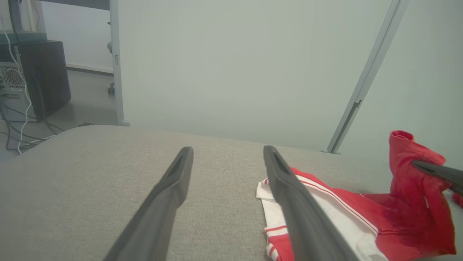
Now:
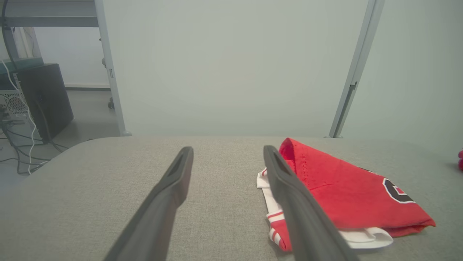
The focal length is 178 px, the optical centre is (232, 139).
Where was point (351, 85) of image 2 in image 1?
[354, 103]
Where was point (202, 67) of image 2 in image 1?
[210, 66]
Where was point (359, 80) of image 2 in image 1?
[364, 99]
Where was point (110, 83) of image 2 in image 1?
[114, 69]
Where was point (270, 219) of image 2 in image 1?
[268, 233]
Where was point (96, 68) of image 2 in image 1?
[100, 51]
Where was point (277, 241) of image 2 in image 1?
[274, 257]
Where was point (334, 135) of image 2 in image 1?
[331, 150]
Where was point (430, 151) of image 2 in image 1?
hidden
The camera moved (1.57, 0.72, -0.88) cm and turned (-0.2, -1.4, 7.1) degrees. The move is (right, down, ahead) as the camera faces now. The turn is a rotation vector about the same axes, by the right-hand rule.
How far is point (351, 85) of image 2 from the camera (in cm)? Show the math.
Match in image 1: (354, 103)
Lens distortion: small
Without the rotation = (354, 103) rotated by (0.2, 1.4, -7.1) degrees = (355, 86)
Disparity in x = 355 − 351 = 4 px, too small to triangulate
Depth by eye ≈ 76.5 cm
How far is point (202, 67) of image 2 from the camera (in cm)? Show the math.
Match in image 1: (210, 66)
Lens distortion: small
Without the rotation = (210, 66) rotated by (0.2, 1.4, -7.1) degrees = (206, 69)
Disparity in x = 206 − 202 = 4 px, too small to triangulate
Depth by eye ≈ 67.3 cm
